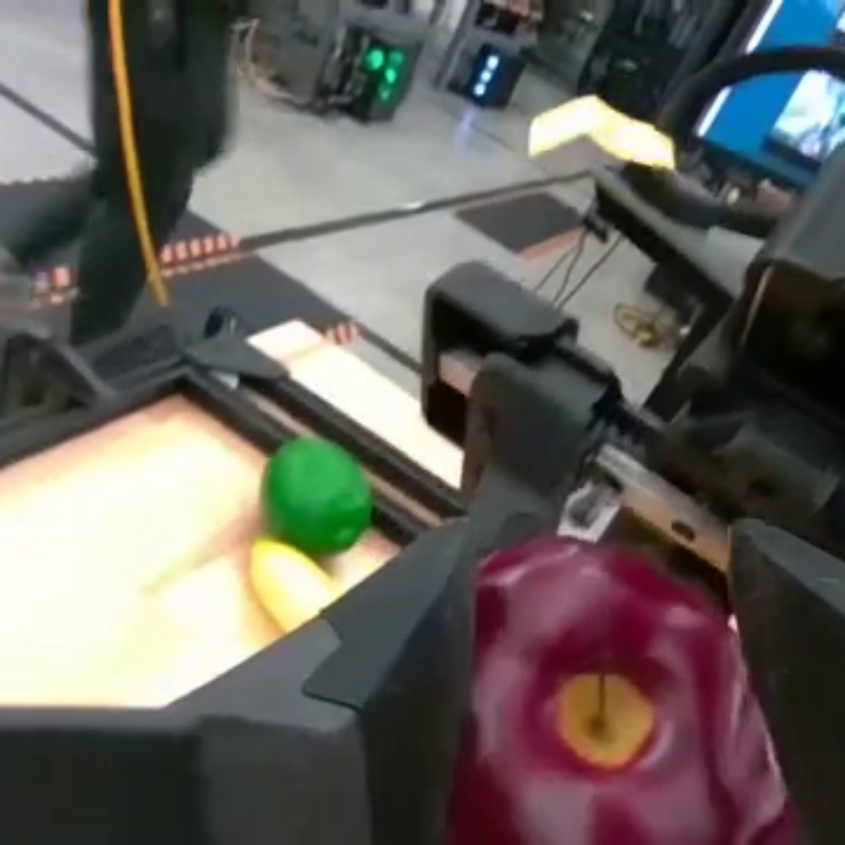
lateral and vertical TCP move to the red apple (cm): 0.2 right, then 1.9 down
